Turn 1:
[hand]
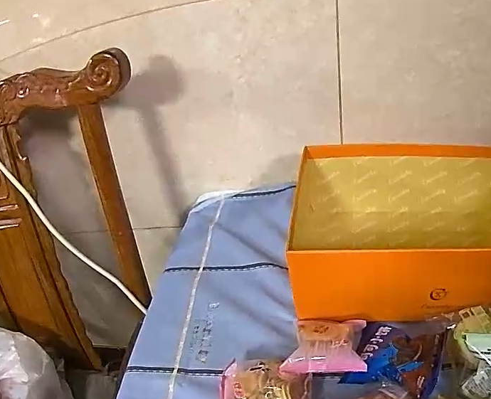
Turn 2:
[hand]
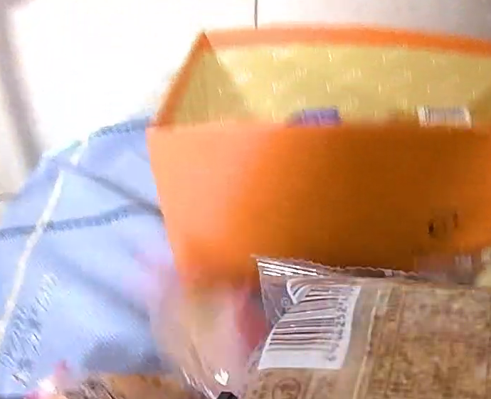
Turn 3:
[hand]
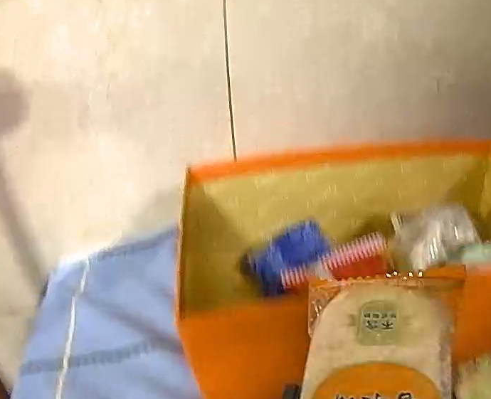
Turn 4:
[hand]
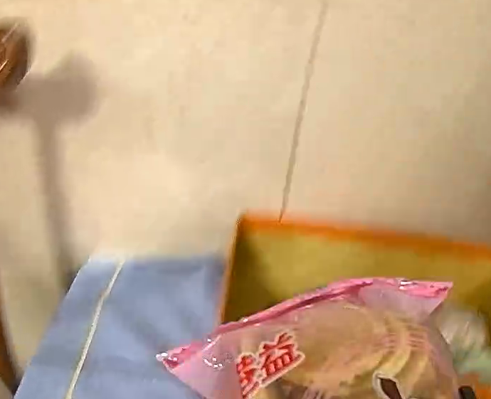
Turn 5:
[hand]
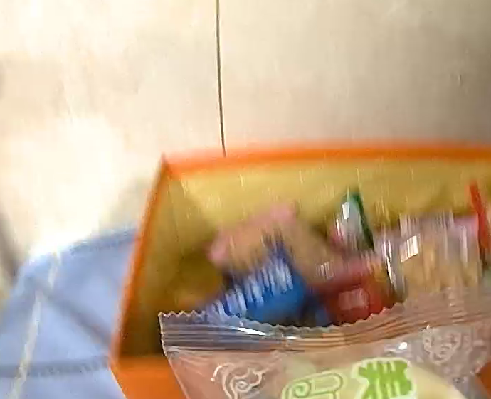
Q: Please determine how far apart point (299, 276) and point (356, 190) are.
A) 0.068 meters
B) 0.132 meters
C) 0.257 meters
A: B
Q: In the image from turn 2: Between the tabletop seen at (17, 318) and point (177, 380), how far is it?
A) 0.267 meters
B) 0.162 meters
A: B
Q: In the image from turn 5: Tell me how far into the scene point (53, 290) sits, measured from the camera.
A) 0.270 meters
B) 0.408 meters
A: B
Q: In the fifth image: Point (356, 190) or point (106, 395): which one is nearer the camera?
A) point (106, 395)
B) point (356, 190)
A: A
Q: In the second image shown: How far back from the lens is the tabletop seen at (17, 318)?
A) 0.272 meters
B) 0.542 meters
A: A
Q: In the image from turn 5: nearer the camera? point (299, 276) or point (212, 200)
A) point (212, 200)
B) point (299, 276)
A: B
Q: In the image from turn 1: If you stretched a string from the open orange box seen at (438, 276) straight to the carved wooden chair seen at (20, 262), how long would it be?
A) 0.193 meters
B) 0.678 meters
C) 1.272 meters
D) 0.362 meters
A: B
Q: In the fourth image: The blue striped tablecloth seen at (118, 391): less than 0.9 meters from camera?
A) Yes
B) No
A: A
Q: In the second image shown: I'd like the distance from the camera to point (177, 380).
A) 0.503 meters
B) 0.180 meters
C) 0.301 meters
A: B
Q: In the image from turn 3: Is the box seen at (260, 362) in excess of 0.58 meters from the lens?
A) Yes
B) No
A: B
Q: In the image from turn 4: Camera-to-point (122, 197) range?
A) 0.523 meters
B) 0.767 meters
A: A
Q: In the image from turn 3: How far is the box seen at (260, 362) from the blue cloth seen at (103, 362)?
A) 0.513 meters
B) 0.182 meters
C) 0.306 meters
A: B
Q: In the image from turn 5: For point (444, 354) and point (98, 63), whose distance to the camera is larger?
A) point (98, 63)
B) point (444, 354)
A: A
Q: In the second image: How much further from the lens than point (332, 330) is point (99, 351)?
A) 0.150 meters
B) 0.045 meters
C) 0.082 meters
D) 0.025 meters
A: A
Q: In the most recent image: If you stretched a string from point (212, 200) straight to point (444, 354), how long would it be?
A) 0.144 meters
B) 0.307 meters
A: B
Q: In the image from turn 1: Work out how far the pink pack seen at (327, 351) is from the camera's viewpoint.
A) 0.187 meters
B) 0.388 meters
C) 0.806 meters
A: B
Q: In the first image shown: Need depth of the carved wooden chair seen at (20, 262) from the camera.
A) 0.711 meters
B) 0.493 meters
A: A
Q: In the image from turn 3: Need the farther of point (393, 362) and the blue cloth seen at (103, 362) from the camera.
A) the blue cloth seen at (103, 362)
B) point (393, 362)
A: A
